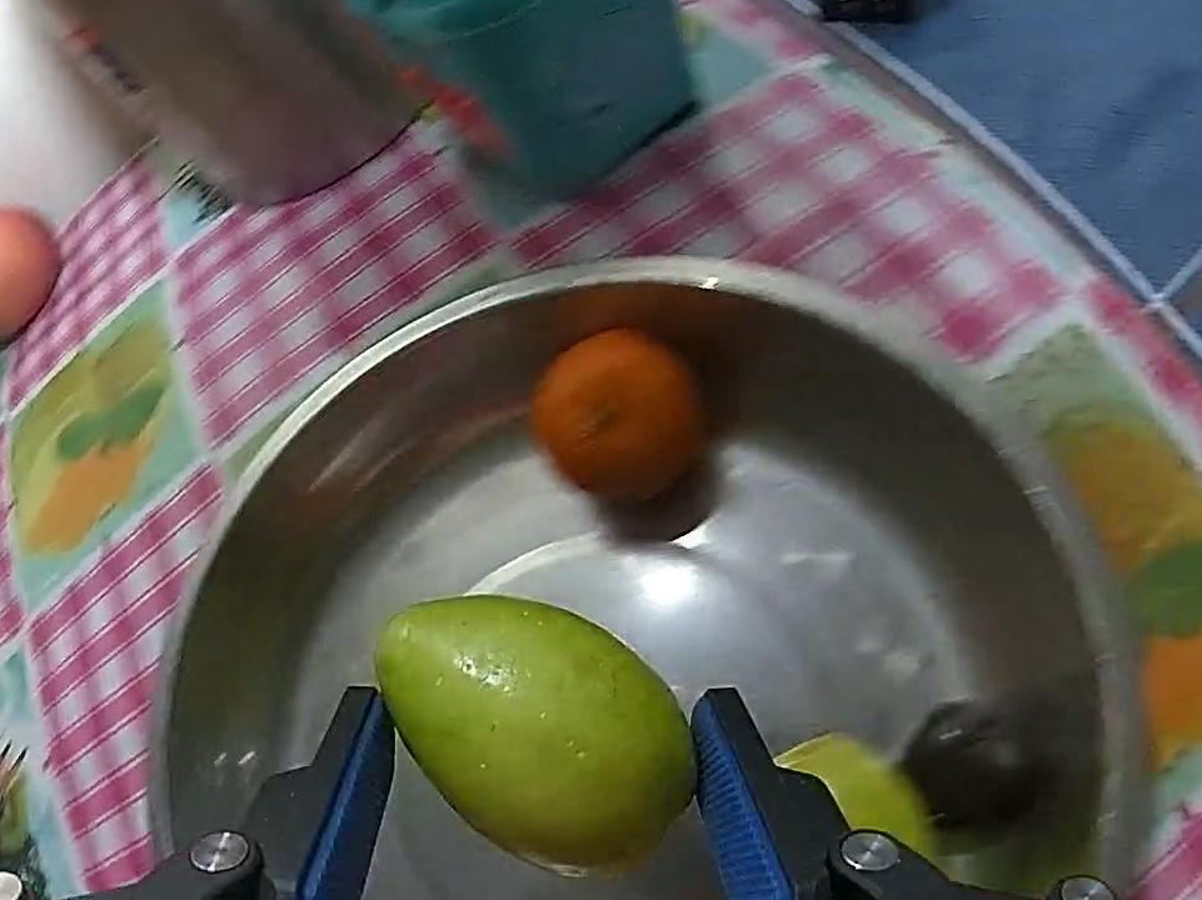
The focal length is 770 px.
How far apart, point to point, are the small orange near (617, 410) and the green fruit near (540, 725)? 84 millimetres
Length of the green fruit near (540, 725)? 52 millimetres
Seen from the camera, which is farther off, the steel bowl near (874, 550) or the green fruit near (540, 725)? the steel bowl
What's the actual width across the small orange near (617, 410)? 38 millimetres
The small orange near (617, 410) — depth? 167 millimetres
Does the green fruit near (540, 725) measure less than 50 millimetres from side to side? yes
